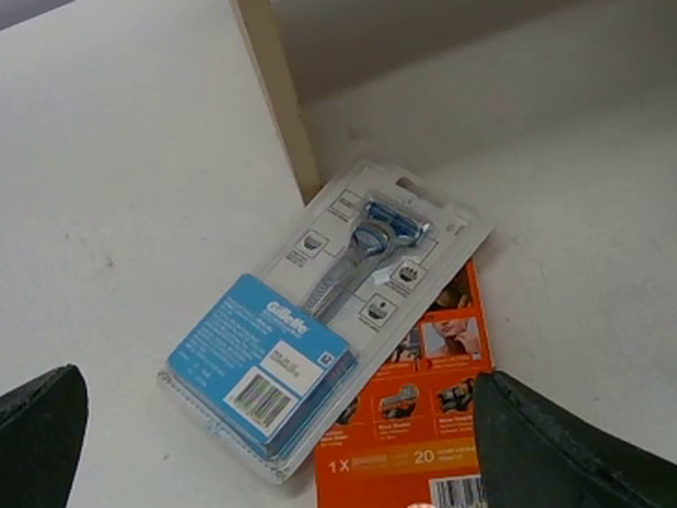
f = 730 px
> Would a 40 millimeters advance of the TCP along its approach vector fall short of the orange box at <394, 464>?
Yes
> Is the orange box at <394, 464> leftward or rightward of the gripper?
Right
